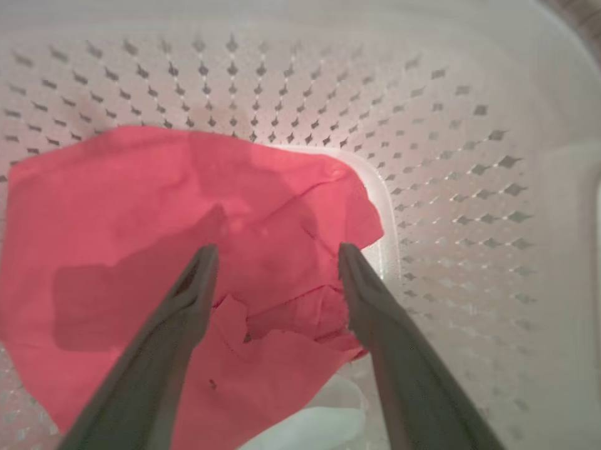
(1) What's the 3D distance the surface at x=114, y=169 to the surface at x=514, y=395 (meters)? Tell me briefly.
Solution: The 3D distance between the surface at x=114, y=169 and the surface at x=514, y=395 comes to 0.237 meters.
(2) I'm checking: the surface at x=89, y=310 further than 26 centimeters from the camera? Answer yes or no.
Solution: no
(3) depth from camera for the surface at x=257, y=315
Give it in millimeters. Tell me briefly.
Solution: The camera sees the surface at x=257, y=315 at a depth of 196 millimeters.
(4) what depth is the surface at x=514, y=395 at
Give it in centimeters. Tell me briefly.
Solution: Seen from the camera, the surface at x=514, y=395 lies at a depth of 14.3 centimeters.
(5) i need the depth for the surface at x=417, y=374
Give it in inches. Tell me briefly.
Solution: The surface at x=417, y=374 appears at a camera distance of 2.7 inches.
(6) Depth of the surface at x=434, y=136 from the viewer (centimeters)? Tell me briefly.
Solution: The surface at x=434, y=136 has a depth from the camera of 15.2 centimeters.
